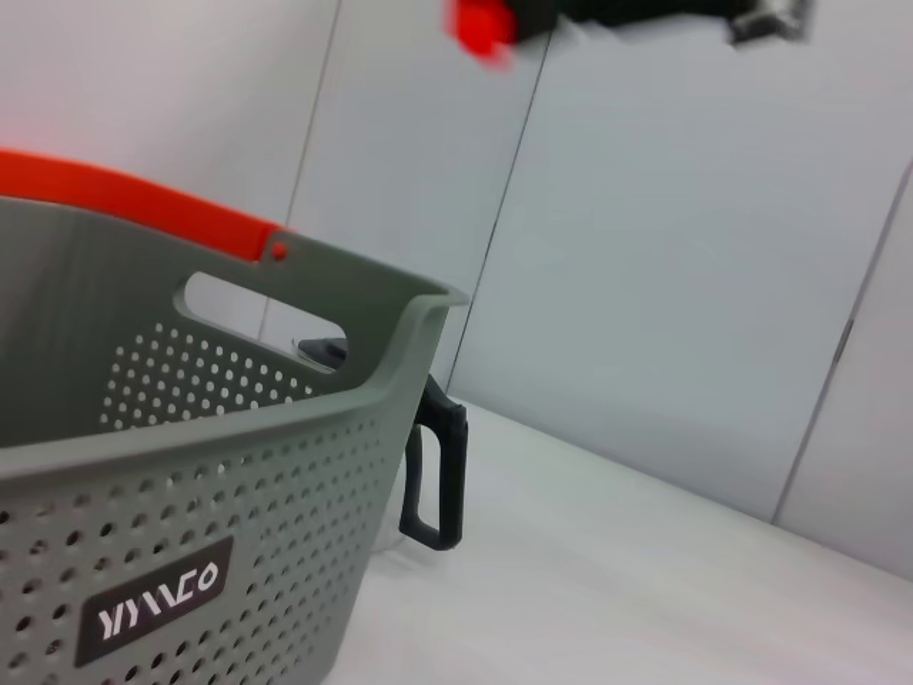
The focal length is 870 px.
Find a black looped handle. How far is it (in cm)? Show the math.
Pixel: (438, 414)
Edge pixels: (429, 546), (441, 390)
Size in the image = sqrt((441 - 429)**2 + (546 - 390)**2) = 156 px
Real size ~ 9.9 cm
Depth = focal length * real size / size in the image = 870 * 9.9 / 156 = 55.2 cm
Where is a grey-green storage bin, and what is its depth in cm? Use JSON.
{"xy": [197, 478], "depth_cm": 24.9}
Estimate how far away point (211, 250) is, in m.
0.463
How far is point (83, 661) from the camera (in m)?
0.233
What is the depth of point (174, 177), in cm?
54.9
